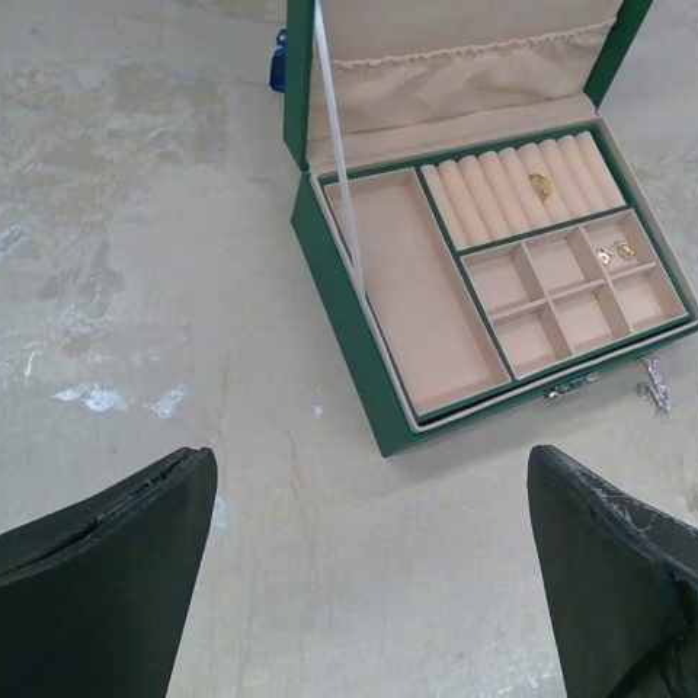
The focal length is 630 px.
Question: Suppose a toy car drives from the green jewelry box near (502, 284) straight to the photo's right side. Does it have to cross the middle of the photo?
Options: no | yes
Answer: no

Question: Sideways bump of the gold stud near (540, 181) with the gripper: trailing edge is left or right, camera view?
Options: right | left
Answer: left

